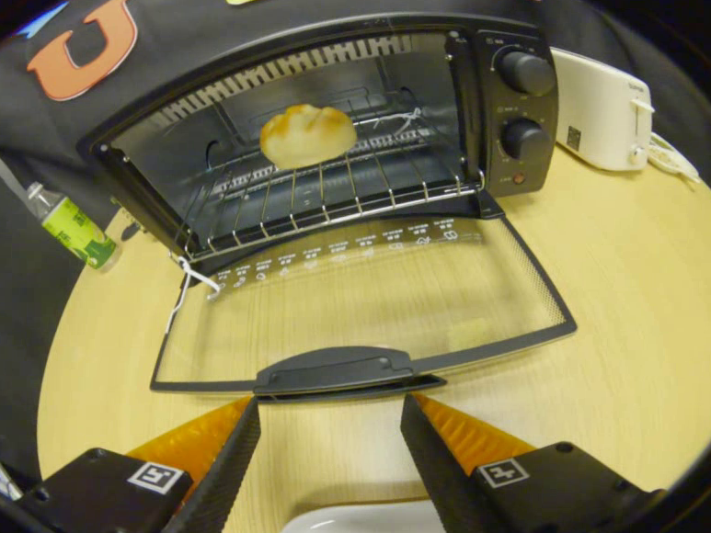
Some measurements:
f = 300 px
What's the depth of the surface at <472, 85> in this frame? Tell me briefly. Measured from the camera, the surface at <472, 85> is 0.140 metres away.
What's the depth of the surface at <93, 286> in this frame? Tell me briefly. Measured from the camera, the surface at <93, 286> is 0.334 metres away.
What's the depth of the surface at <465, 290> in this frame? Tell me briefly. Measured from the camera, the surface at <465, 290> is 0.195 metres away.
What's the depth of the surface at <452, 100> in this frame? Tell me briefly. Measured from the camera, the surface at <452, 100> is 0.166 metres away.
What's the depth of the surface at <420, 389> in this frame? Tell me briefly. Measured from the camera, the surface at <420, 389> is 0.149 metres away.
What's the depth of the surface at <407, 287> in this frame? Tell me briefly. Measured from the camera, the surface at <407, 287> is 0.207 metres away.
